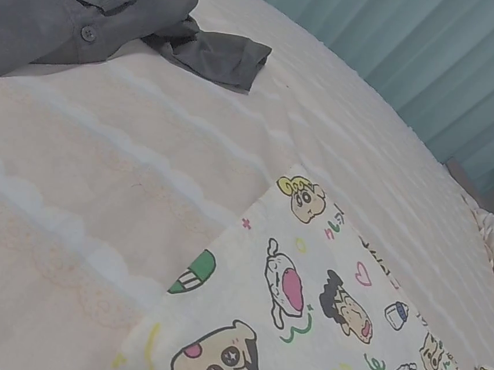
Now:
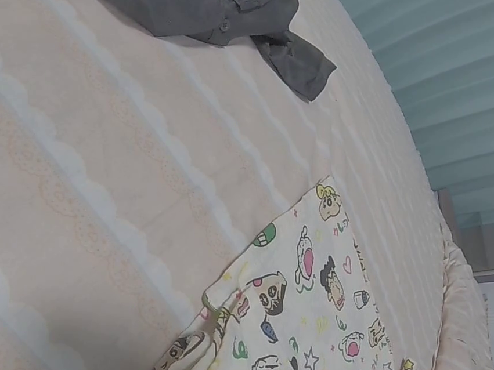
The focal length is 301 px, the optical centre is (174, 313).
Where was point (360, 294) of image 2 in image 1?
[394, 308]
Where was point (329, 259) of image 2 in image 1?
[330, 275]
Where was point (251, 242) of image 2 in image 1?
[167, 289]
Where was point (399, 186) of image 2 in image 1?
[401, 164]
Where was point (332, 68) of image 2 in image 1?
[267, 50]
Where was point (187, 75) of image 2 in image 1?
[44, 101]
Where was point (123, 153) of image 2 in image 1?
out of view
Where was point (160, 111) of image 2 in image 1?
out of view
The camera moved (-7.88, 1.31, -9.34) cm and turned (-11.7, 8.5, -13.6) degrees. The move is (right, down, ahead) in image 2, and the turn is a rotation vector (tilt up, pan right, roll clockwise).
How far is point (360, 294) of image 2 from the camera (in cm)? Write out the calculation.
In image 1: (394, 308)
Lens distortion: too large to triangulate
Depth ≈ 35.1 cm
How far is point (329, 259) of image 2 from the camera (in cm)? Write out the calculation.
In image 1: (330, 275)
Lens distortion: too large to triangulate
Depth ≈ 30.8 cm
